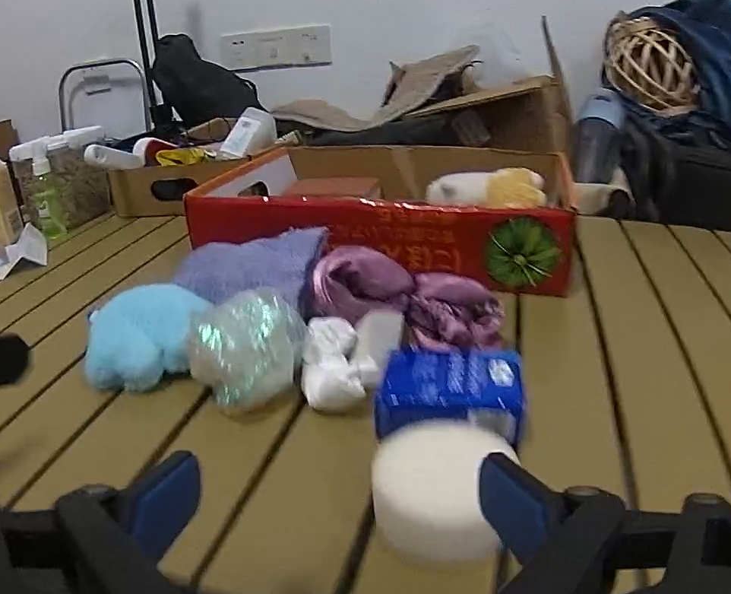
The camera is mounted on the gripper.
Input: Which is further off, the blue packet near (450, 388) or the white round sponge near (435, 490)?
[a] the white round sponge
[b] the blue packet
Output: [b] the blue packet
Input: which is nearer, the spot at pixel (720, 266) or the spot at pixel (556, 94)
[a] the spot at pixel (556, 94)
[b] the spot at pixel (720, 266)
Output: [b] the spot at pixel (720, 266)
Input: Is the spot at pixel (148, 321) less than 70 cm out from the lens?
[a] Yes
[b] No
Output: [a] Yes
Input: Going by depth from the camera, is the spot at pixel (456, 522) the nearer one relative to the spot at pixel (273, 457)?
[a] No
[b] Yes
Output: [b] Yes
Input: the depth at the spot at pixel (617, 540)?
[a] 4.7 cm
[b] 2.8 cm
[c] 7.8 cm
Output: [c] 7.8 cm
